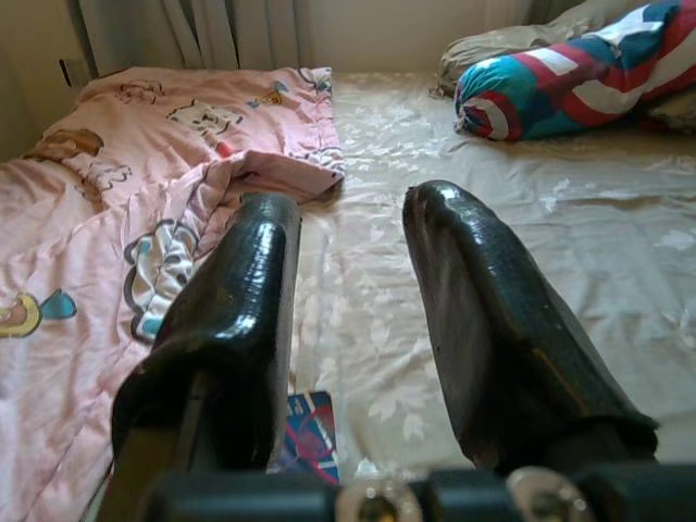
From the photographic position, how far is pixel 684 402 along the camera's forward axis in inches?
18.90

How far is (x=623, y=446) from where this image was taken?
66 mm

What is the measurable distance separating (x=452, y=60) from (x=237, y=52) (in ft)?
2.230

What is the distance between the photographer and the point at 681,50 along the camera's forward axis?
91.1cm

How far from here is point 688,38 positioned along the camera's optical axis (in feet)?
2.961

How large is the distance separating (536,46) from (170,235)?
1.049 metres

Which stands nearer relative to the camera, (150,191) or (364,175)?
(150,191)

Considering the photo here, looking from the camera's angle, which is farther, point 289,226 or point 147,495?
point 289,226

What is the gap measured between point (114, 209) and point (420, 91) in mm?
949

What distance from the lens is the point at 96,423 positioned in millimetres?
416

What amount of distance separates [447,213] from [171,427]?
5.8cm

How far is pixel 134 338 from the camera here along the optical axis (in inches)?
19.50

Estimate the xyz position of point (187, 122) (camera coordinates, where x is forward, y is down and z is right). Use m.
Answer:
(1.015, -0.319, -0.370)

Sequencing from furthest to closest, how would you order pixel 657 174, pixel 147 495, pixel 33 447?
1. pixel 657 174
2. pixel 33 447
3. pixel 147 495

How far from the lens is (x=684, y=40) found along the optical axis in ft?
2.972

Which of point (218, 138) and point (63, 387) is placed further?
point (218, 138)

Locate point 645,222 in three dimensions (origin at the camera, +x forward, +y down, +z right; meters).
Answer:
(0.769, -0.066, 0.530)

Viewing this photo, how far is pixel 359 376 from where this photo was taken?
1.627 feet

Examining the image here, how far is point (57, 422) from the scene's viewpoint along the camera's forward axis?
0.419 metres

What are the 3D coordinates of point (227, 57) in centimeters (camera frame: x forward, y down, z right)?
(138.8, -64.6, -37.8)

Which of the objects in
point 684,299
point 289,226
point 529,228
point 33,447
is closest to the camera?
point 289,226

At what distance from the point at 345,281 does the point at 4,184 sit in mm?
640

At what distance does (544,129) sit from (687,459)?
0.756m
